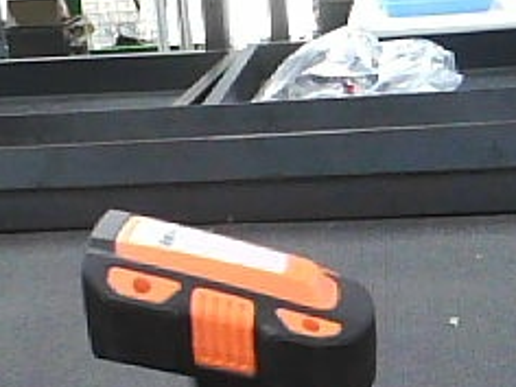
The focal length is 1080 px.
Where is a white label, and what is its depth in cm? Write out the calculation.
Pixel: (154, 235)
Edge pixels: (127, 227), (287, 262)
Size in the image = √((287 - 127)² + (262 - 227)²) = 164 px
Actual size ≈ 5.8 cm
Distance = focal length × actual size / size in the image = 1080 × 5.8 / 164 = 38.2 cm
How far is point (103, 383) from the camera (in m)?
0.684
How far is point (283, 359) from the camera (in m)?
0.364
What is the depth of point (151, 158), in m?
0.937
